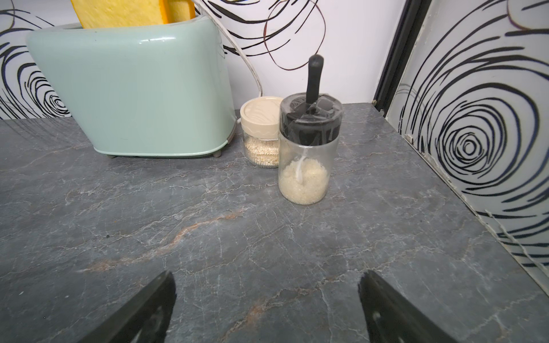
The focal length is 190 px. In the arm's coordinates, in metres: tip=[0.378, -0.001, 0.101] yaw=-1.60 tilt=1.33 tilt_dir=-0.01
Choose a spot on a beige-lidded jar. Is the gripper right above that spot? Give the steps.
Beige-lidded jar: pixel (260, 111)
Going straight down, the gripper lands at: (275, 331)
Gap right in the image ≈ -0.015 m
Gap up in the image ≈ 0.207 m
Image right, in the arm's axes = (cos(yaw), sin(yaw)) = (cos(-1.60), sin(-1.60)) = (-0.029, -1.000)
Image up, in the arm's axes = (-sin(yaw), cos(yaw)) = (1.000, -0.029)
Move = gap right × image right + gap up × image up = -0.015 × (-0.029, -1.000) + 0.207 × (1.000, -0.029) = (0.207, 0.009) m
New position = tip + move = (0.378, -0.001) + (0.207, 0.009) = (0.585, 0.008) m
Distance to move = √(0.207² + 0.009²) = 0.207 m
Lined up (within 0.02 m)? 0.207 ≥ 0.02, so no
